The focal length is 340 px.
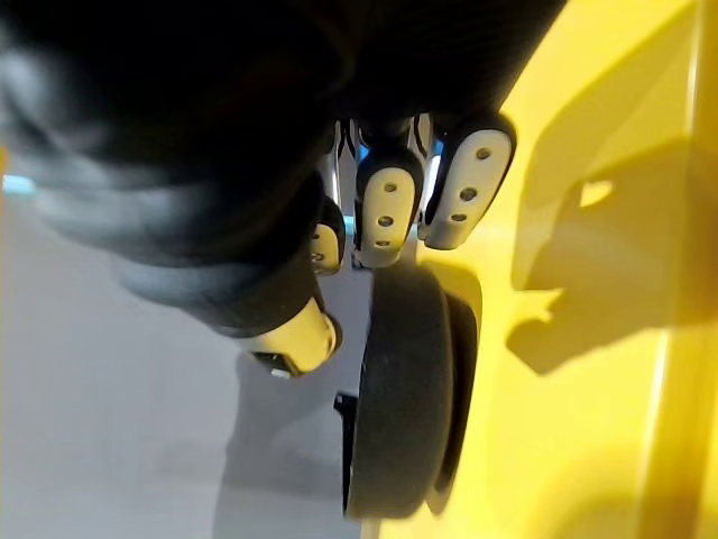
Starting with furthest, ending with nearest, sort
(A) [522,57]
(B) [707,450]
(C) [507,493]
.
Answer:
(C) [507,493]
(B) [707,450]
(A) [522,57]

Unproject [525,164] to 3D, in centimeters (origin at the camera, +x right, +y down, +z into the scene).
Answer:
(10.3, -6.8, 19.7)

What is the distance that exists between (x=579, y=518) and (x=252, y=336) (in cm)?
13.6

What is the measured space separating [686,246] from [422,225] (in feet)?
0.268

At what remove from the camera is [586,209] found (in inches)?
5.79

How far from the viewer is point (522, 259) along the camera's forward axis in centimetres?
18.7

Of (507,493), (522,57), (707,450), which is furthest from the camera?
(507,493)

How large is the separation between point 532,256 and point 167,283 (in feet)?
0.566

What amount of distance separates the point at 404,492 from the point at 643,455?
0.151 metres

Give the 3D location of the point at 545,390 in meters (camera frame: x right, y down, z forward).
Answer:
(0.089, 0.049, 0.153)

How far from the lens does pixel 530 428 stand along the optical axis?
0.523 feet

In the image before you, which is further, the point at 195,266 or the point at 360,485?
the point at 360,485

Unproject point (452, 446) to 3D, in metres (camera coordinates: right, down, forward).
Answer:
(0.069, 0.109, 0.224)

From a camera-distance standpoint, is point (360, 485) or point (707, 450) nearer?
point (707, 450)

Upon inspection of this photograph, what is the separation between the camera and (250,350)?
0.372ft

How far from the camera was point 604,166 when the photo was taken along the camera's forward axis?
14.0cm

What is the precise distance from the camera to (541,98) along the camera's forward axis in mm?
190

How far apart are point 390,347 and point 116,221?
0.178 metres

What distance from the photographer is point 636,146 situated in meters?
0.126

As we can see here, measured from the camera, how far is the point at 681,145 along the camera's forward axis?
10.9 centimetres

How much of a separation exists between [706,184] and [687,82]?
0.036m

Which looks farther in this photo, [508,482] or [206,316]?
[508,482]

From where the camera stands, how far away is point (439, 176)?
99mm
